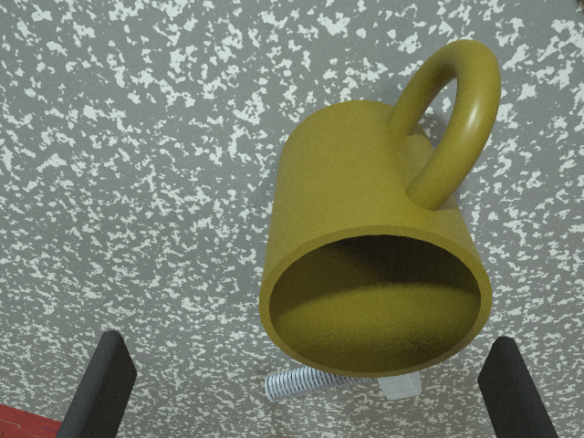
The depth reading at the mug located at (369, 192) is 11.4 cm.
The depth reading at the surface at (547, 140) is 16.9 cm.
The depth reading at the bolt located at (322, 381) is 23.8 cm.
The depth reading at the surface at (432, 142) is 17.2 cm.
